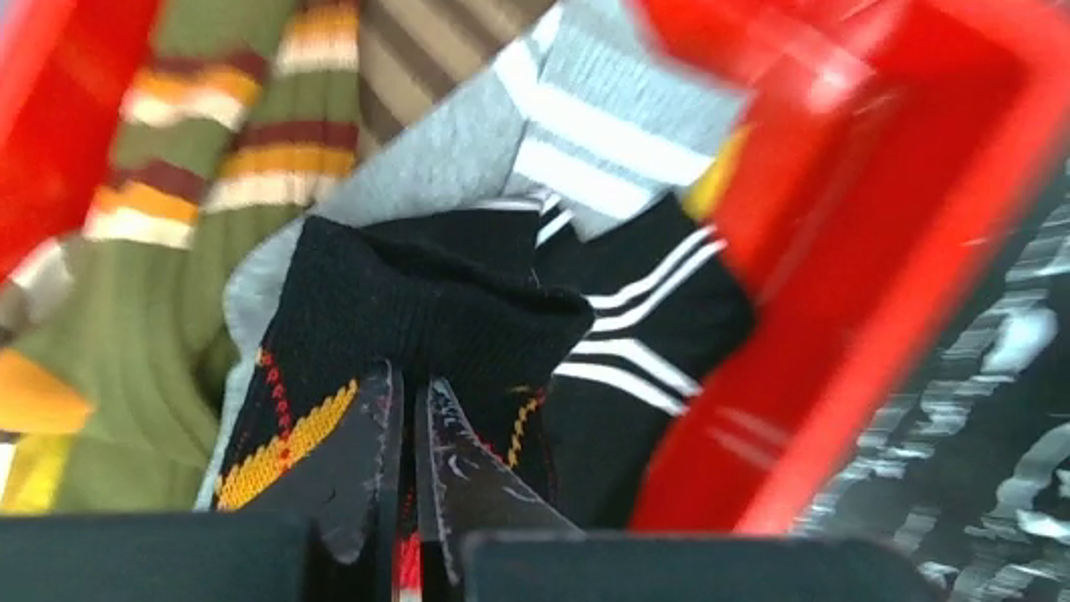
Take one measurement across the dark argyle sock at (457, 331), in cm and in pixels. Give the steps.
True span: about 6.3 cm
Opposite edges: (257, 365), (587, 310)
Span in the image = sqrt((587 - 257)^2 + (365 - 310)^2) = 335 px
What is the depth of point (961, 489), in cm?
31.4
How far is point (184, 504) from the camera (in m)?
0.28
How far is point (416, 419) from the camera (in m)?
0.12
